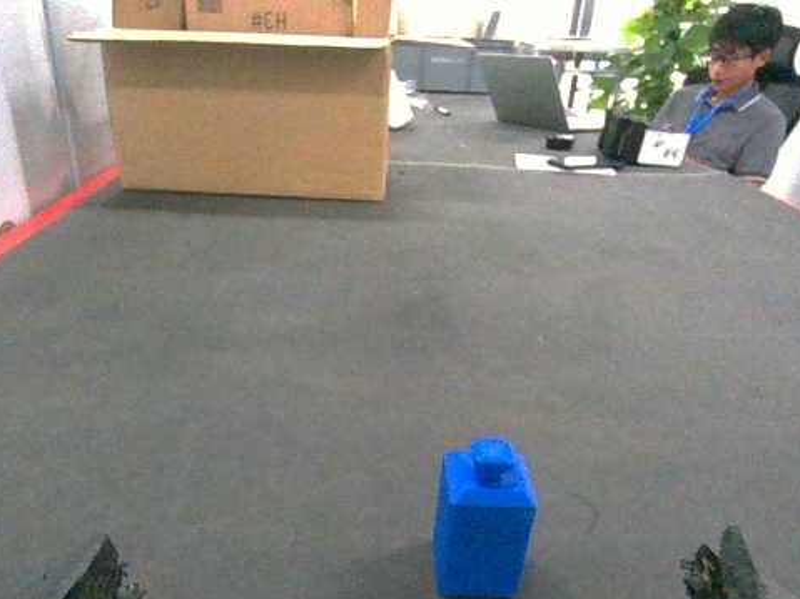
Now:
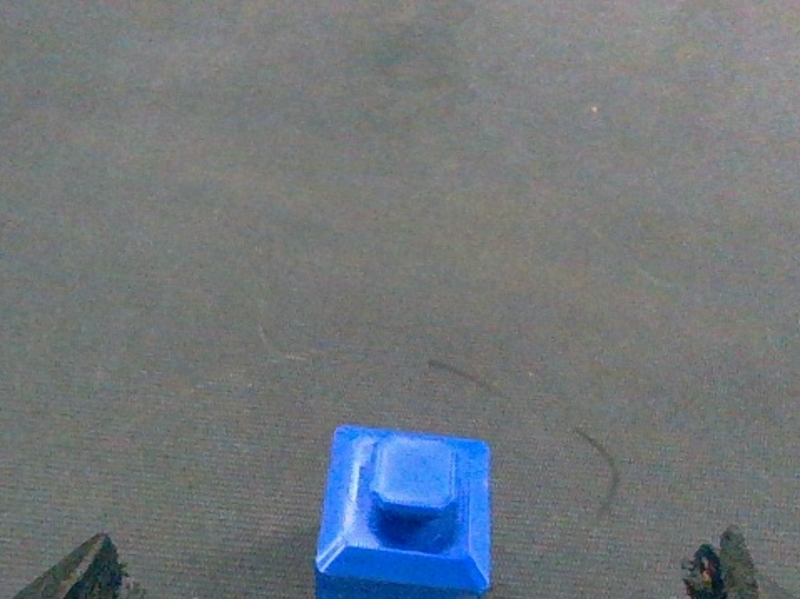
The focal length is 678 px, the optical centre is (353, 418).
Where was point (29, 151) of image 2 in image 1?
[191, 371]
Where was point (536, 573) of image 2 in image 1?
[559, 558]
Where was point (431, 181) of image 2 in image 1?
[449, 377]
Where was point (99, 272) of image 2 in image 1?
[256, 429]
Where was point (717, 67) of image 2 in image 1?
[613, 314]
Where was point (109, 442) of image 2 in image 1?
[288, 509]
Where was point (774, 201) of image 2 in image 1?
[663, 379]
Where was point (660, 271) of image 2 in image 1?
[600, 416]
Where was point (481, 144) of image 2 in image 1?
[475, 358]
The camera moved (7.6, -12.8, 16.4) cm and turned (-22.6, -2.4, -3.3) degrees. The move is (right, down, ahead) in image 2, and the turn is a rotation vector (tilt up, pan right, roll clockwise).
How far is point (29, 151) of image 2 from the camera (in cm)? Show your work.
Match in image 1: (191, 371)
Lens distortion: small
Without the rotation = (191, 371) rotated by (22.6, 2.4, 3.3) degrees = (216, 71)
Shift in x = 216 − 29 = 187 px
Pixels from centre = 216 − 353 = -137 px
Depth = (focal length × move right − pixels from centre × move ahead) ÷ shift = (678 × 7.6 − (-137) × 16.4) ÷ 187 = (5152.8 − (-2246.8)) ÷ 187 = 7399.6 ÷ 187 = 39.6 cm
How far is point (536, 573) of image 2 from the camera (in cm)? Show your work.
Match in image 1: (559, 558)
Lens distortion: small
Without the rotation = (559, 558) rotated by (22.6, 2.4, 3.3) degrees = (589, 300)
Shift in y = 300 − 573 = -273 px
Pixels from centre = 300 − 418 = -118 px
Depth = (focal length × move down − pixels from centre × move ahead) ÷ shift = (678 × (-12.8) − (-118) × 16.4) ÷ (-273) = (-8678.4 − (-1935.2)) ÷ (-273) = -6743.2 ÷ (-273) = 24.7 cm
